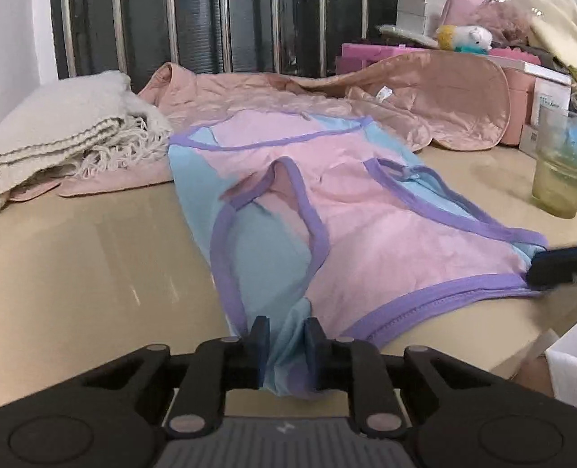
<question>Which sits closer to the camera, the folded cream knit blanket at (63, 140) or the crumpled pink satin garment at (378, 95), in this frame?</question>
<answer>The folded cream knit blanket.</answer>
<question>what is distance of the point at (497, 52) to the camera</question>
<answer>0.447 metres.</answer>
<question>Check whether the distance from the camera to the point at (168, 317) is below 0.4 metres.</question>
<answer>Yep.</answer>
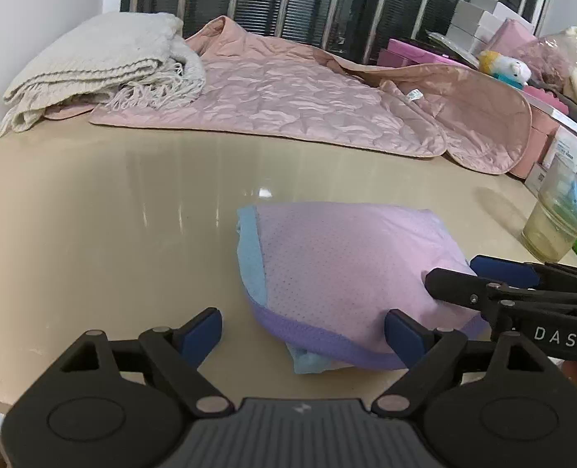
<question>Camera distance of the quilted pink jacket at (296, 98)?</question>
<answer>0.460 metres.</answer>
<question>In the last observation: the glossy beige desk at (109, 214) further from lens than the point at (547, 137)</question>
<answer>Nope.</answer>
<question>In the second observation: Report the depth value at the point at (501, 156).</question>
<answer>0.417 metres.</answer>
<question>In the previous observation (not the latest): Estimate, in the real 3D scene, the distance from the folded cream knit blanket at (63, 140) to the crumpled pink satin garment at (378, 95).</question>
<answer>0.517 metres.</answer>
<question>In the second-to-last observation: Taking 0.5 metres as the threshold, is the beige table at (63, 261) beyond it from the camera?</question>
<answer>Nope.</answer>
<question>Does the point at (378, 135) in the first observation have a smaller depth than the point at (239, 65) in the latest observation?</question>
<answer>Yep.</answer>
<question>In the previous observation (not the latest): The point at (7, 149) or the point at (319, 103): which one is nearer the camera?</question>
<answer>The point at (7, 149).</answer>
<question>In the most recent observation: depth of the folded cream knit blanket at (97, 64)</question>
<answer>0.323 metres.</answer>
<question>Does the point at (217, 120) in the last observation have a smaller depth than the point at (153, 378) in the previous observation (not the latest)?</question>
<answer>Nope.</answer>
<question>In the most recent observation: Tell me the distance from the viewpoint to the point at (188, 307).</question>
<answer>0.166 metres.</answer>
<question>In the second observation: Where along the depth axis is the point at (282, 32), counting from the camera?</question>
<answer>0.709 metres.</answer>
